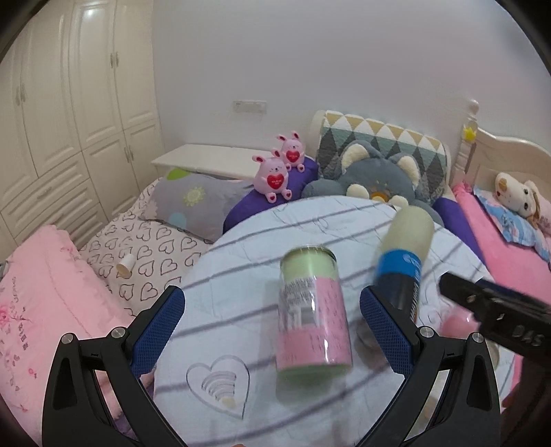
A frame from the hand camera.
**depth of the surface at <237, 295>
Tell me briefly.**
Roughly 9.8 inches.

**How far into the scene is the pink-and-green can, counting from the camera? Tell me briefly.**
Looks like 6.4 inches.

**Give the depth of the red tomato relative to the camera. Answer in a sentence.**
I can't find the red tomato in this picture.

